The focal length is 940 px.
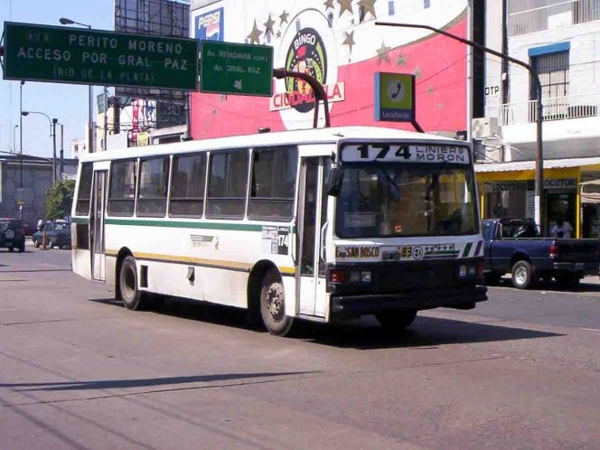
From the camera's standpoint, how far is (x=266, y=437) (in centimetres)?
785

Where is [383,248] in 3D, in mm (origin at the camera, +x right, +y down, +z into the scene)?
(1125, 310, 12654)

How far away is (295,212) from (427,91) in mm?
25791

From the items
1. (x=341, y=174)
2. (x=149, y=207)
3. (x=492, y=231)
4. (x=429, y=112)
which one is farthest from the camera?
(x=429, y=112)

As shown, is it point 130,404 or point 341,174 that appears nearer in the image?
point 130,404

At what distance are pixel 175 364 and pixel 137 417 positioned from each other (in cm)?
302

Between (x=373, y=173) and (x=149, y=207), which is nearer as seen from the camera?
(x=373, y=173)

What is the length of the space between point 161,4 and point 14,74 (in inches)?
1711

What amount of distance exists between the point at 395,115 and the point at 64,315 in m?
20.7

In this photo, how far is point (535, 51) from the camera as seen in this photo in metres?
33.5

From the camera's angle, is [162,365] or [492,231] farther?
[492,231]

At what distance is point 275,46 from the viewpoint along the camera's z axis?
47.9 meters

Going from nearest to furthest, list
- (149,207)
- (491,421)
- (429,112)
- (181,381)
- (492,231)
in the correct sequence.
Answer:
(491,421) → (181,381) → (149,207) → (492,231) → (429,112)

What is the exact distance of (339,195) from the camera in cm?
1260

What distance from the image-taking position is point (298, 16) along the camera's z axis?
46.4 m

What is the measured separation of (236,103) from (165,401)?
43.9 metres

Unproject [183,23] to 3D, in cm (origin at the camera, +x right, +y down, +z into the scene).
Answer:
(-790, -1374, 6390)

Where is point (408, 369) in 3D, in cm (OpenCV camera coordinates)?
(129, 171, 1115)

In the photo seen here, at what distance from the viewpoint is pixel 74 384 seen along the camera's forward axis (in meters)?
10.4

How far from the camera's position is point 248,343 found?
1349cm

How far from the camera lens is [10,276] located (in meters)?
29.2

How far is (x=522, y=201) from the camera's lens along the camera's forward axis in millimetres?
35635

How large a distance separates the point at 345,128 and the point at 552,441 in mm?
6754
